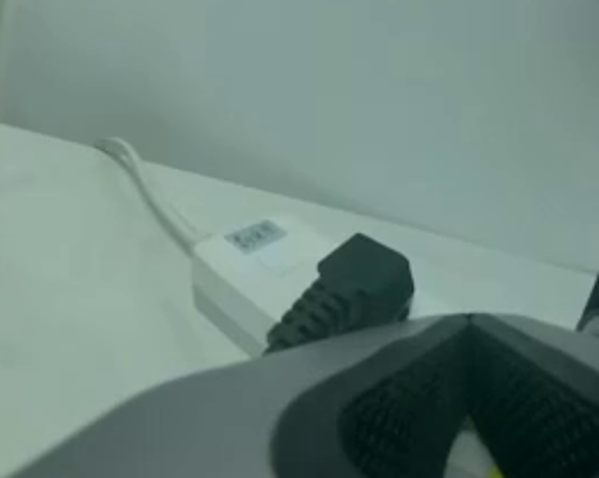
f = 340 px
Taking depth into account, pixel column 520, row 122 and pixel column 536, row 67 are forty millimetres apart.
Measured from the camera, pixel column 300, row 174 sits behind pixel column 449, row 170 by forty-nine millimetres.
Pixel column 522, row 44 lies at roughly one hundred sixty-two millimetres from the camera.
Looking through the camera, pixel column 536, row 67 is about one hundred sixty-five millimetres away.
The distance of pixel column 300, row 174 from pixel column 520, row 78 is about one hundred seventy-nine millimetres.
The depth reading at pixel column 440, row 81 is one hundred ninety-six millimetres.
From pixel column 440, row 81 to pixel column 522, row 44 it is sixty-two millimetres.
